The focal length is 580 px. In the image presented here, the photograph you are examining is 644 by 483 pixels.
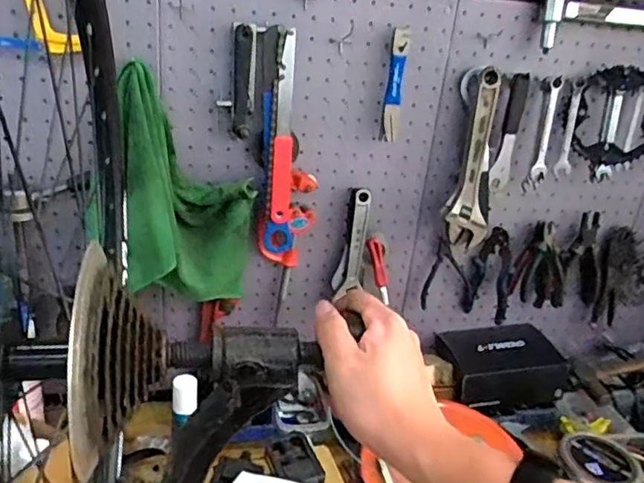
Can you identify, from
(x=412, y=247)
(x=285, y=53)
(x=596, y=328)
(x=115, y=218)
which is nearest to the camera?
(x=115, y=218)

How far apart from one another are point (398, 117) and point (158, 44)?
388 millimetres

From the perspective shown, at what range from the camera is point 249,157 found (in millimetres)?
958

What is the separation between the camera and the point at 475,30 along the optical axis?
0.926 m

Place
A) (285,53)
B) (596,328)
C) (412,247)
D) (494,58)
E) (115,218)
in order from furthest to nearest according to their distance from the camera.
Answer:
(596,328), (412,247), (494,58), (285,53), (115,218)

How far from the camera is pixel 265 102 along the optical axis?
0.887 m

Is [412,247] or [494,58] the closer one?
[494,58]

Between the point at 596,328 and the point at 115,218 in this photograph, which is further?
the point at 596,328

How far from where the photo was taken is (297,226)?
0.970 meters

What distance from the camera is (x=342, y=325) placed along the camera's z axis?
39.9 cm

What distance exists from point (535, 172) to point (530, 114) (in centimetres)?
9.9

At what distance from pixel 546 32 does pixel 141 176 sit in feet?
2.191

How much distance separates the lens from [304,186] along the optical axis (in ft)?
3.109

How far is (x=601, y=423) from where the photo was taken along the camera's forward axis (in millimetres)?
1075

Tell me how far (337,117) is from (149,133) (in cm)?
29.9

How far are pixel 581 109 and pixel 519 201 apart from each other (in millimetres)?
187

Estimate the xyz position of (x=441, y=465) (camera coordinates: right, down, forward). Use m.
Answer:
(0.070, 0.132, 0.342)

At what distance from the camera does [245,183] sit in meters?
0.893

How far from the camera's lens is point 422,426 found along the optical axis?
0.363m

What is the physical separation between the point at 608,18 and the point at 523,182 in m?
0.290

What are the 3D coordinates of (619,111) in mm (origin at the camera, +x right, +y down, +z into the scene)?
(506, -222, 988)

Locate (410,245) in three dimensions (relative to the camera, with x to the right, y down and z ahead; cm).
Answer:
(16.5, 0.8, 108.0)

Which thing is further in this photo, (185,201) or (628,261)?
(628,261)
